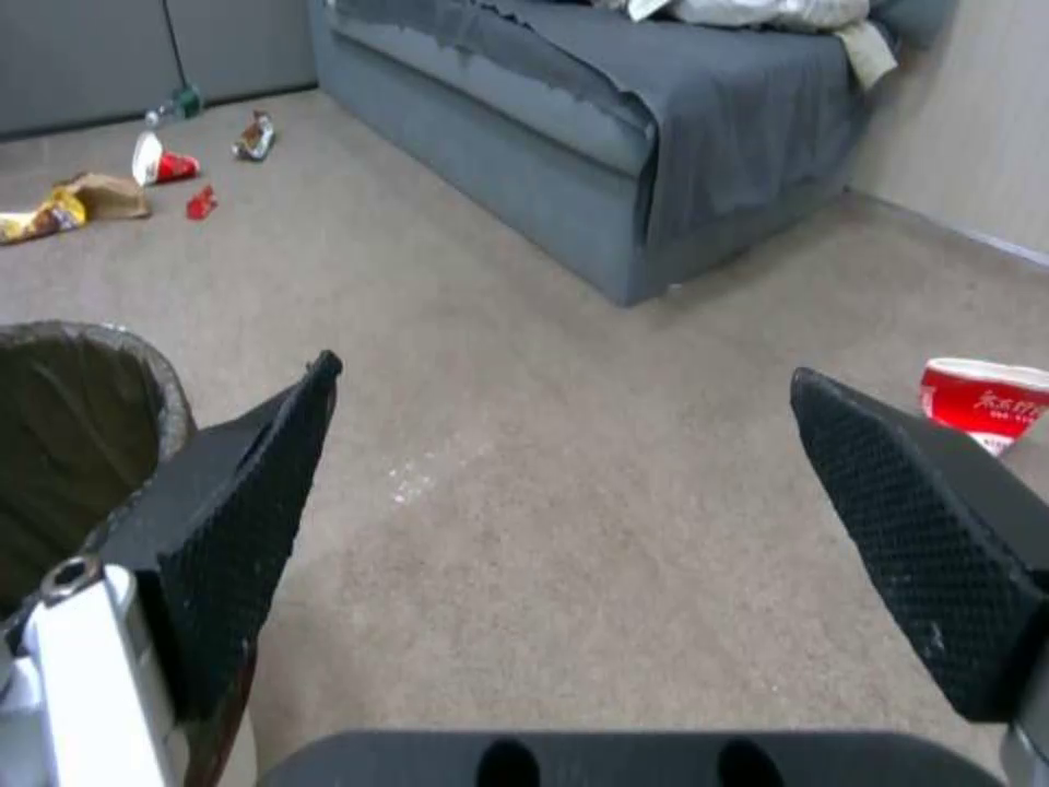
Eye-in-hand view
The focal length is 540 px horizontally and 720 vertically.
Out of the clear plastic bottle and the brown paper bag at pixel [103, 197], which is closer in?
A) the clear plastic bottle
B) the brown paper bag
B

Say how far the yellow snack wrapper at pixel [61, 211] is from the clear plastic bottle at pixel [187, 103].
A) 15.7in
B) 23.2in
B

